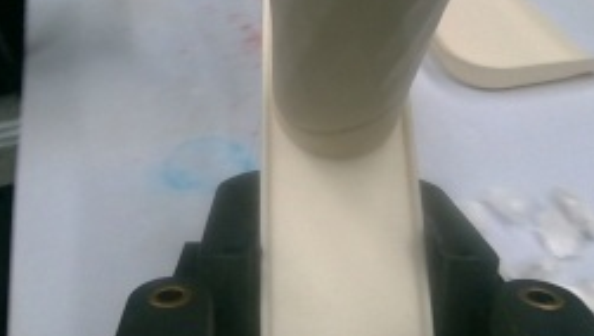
If I'm looking through this camera, how far away is the spot at (x=590, y=117), in inches? Roughly is fine. 13
What's the distance between the spot at (x=249, y=55) and the spot at (x=173, y=197), in inches? Roughly is fine. 5
In the actual world, the spot at (x=410, y=67) is how far from the spot at (x=590, y=117), in inches? Roughly is fine. 11
Tell me if the spot at (x=107, y=263) is beyond 4.3 inches from the camera. Yep.
